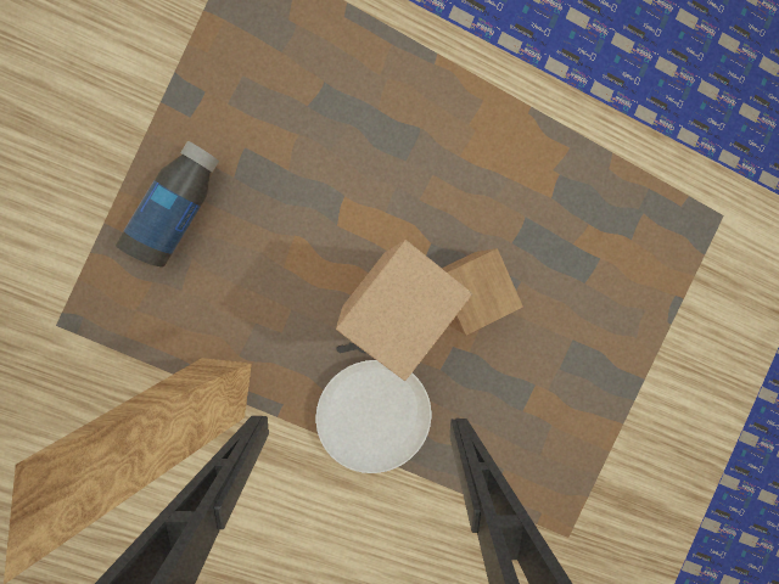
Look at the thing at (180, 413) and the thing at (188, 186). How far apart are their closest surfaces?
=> 0.097 metres
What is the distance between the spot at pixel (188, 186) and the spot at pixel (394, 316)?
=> 0.237 metres
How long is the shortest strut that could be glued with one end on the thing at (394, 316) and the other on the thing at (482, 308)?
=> 0.005 metres
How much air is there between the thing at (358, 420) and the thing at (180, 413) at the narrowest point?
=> 0.077 metres
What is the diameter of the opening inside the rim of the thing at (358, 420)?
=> 0.117 metres
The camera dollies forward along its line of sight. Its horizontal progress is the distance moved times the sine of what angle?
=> 7°
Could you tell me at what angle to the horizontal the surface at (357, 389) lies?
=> 0°
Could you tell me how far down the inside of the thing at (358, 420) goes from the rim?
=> 0.015 metres
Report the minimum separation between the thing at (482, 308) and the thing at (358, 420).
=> 0.064 metres
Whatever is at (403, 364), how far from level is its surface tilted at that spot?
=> 0°
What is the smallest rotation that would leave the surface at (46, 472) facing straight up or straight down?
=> 77°
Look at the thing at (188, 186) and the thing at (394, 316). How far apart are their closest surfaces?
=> 0.167 metres
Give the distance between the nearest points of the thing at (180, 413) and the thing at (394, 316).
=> 0.112 metres
